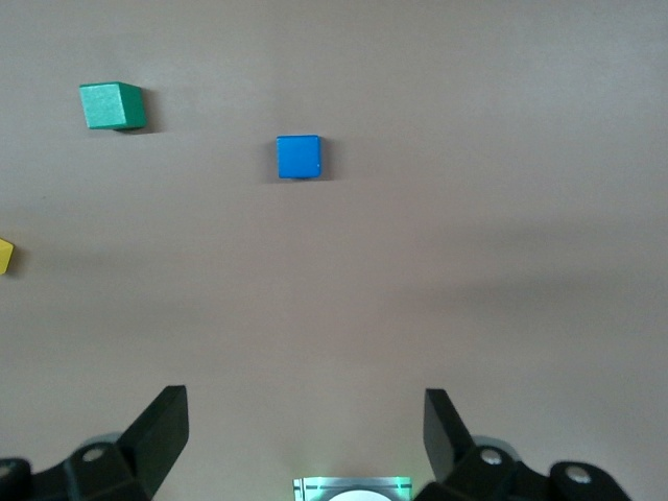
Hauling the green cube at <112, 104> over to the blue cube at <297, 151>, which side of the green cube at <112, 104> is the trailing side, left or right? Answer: left
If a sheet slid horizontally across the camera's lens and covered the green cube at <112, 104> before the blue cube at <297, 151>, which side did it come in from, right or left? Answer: left
